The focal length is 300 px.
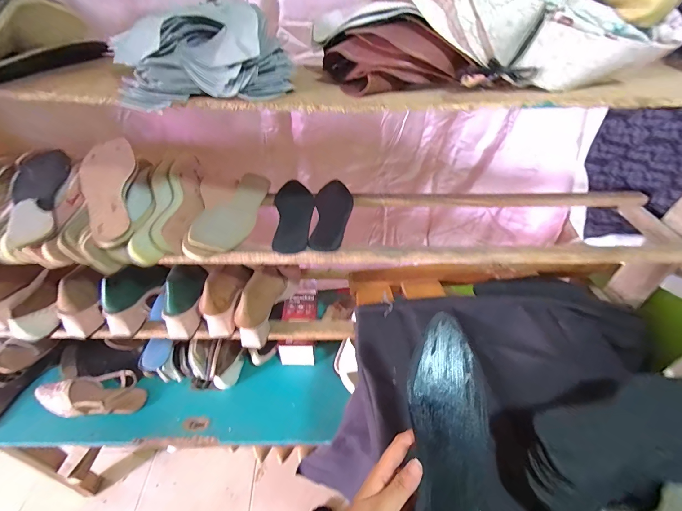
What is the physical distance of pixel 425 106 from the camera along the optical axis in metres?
0.344

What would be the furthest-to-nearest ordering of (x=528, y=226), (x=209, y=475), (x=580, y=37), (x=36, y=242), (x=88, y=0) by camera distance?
(x=209, y=475) > (x=528, y=226) > (x=88, y=0) > (x=36, y=242) > (x=580, y=37)

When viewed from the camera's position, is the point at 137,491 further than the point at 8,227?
Yes

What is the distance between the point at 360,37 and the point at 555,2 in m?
0.196

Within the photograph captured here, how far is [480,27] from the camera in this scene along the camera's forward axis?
296 millimetres

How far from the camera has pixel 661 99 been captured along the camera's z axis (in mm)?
333

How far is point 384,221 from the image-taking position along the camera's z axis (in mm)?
1051

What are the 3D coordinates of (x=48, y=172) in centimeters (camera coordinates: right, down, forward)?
(-51.2, -14.6, 52.5)

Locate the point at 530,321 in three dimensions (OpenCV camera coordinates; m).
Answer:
(0.382, 0.134, 0.604)

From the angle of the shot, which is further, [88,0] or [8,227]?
[88,0]

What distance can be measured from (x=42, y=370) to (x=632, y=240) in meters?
1.498

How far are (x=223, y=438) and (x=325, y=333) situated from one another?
369 mm

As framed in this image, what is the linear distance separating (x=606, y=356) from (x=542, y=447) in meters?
0.286

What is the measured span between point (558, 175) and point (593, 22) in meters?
0.694

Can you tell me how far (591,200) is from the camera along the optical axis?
2.077ft

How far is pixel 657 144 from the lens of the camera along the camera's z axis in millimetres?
661

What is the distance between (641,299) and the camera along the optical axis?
2.141 ft

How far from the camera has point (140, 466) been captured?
46.86 inches

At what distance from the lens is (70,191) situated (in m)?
0.498

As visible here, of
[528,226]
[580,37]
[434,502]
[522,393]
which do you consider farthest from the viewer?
[528,226]

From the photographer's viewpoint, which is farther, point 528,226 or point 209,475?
point 209,475

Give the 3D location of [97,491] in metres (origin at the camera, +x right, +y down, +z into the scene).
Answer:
(-0.928, 0.901, 1.143)

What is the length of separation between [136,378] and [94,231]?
0.523m
